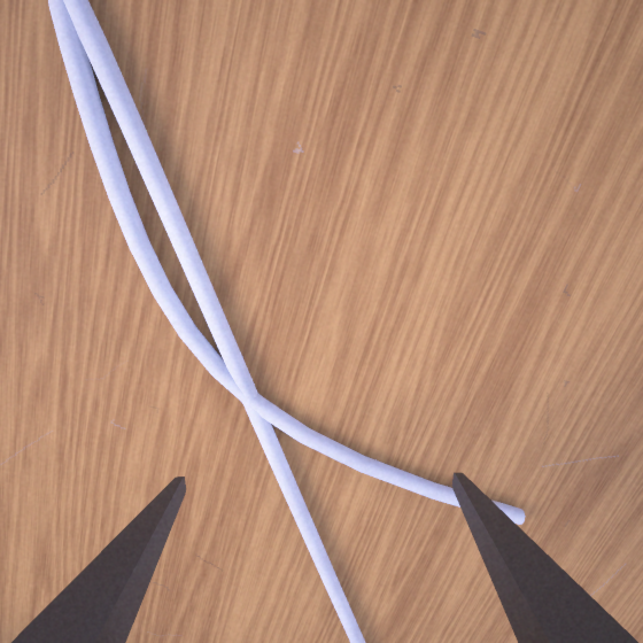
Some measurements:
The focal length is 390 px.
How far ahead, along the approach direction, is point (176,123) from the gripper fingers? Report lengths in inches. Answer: It's 1.3 inches.
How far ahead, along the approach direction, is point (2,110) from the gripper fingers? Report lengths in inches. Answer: It's 1.3 inches.
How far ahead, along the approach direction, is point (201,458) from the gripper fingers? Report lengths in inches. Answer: It's 1.4 inches.
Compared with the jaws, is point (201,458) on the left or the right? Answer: Point (201,458)? left.
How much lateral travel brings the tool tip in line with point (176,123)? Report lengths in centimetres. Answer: Around 4.4 centimetres to the left.
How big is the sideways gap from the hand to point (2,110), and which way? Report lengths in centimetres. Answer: My estimate is 9.7 centimetres to the left.
